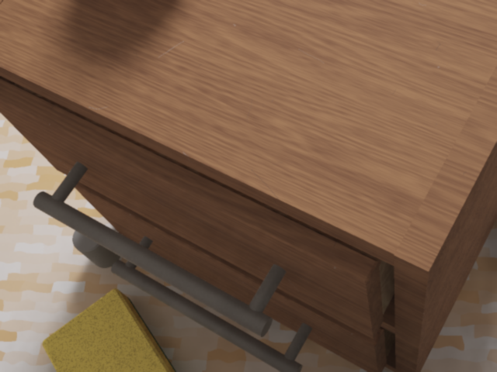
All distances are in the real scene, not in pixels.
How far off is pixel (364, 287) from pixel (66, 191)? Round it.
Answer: About 0.19 m.
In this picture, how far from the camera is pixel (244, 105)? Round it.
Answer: I'd say 0.32 m.
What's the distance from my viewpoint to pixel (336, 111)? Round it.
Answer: Roughly 0.31 m.
